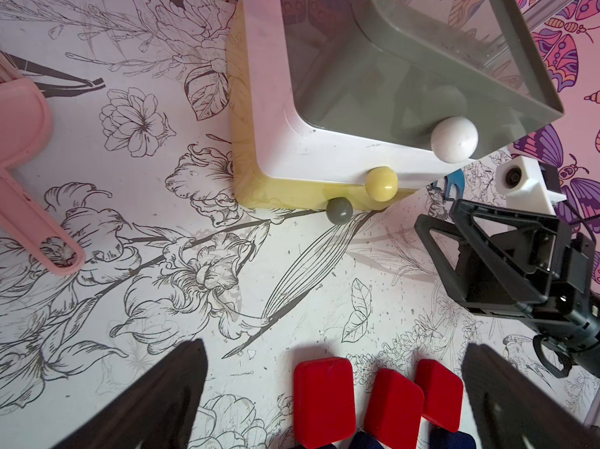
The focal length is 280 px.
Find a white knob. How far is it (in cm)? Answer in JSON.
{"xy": [454, 135], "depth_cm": 18.9}
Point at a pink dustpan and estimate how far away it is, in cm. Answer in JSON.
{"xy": [10, 147], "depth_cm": 19.6}
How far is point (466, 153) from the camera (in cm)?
19.4
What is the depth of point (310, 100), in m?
0.162
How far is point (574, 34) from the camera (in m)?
0.583
